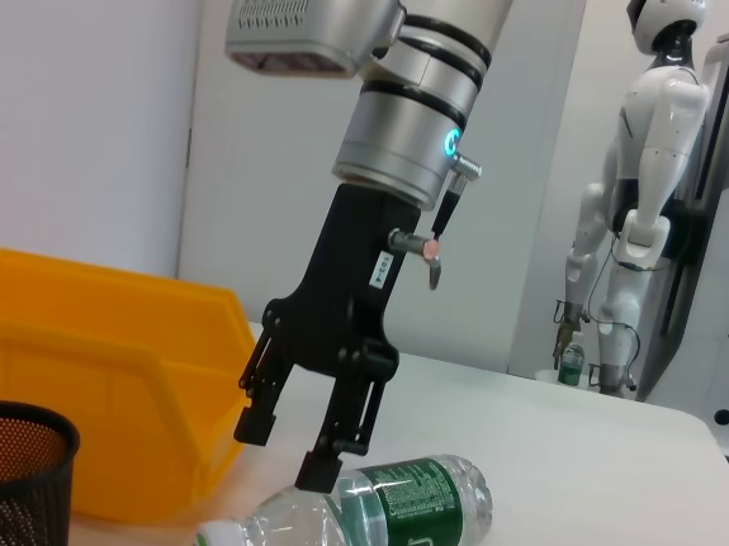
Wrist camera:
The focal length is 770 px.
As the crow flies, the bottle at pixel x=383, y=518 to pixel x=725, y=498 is 34.0cm.
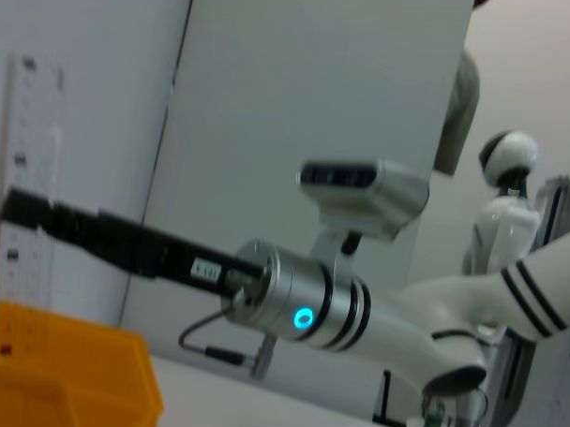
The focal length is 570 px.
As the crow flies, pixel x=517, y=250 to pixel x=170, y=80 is 125.5cm.
